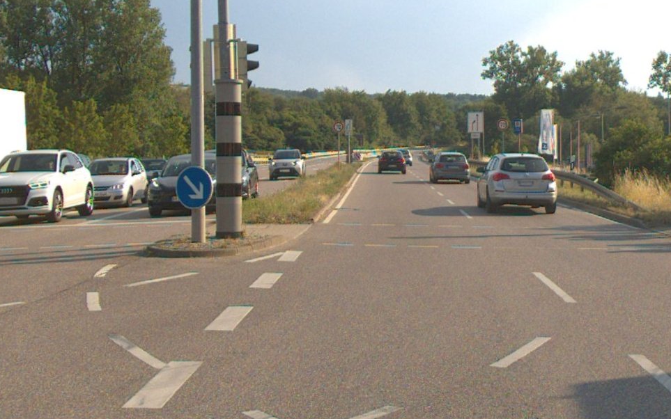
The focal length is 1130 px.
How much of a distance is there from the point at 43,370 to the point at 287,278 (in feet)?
19.1

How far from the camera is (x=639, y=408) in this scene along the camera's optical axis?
6746 millimetres

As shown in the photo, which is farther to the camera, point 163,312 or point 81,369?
point 163,312

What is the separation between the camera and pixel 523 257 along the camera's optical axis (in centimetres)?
1651

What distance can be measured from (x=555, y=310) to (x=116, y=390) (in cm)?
509

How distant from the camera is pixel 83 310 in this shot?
10.8 m

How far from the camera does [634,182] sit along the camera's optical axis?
38729mm

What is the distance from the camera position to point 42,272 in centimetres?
1442

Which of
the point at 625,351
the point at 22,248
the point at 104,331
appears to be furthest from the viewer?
the point at 22,248

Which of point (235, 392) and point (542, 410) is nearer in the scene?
point (542, 410)

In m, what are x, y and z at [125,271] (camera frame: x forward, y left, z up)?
(14.21, 2.57, -0.72)

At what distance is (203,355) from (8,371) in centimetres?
145

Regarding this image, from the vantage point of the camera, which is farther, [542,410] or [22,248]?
[22,248]

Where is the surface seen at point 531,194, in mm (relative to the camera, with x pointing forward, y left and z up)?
(27589, -4867, 352)

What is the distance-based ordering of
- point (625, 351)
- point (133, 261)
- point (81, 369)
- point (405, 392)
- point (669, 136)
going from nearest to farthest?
point (405, 392) < point (81, 369) < point (625, 351) < point (133, 261) < point (669, 136)

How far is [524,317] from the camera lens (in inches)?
411

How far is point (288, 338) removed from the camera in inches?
366

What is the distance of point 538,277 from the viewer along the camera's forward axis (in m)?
13.8

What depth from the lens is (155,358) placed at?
8432mm

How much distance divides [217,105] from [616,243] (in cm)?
716

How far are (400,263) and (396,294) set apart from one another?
3.45 metres

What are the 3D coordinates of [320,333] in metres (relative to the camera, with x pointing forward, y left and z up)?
(9.60, 0.12, -0.99)

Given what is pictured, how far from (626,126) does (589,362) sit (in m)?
36.0
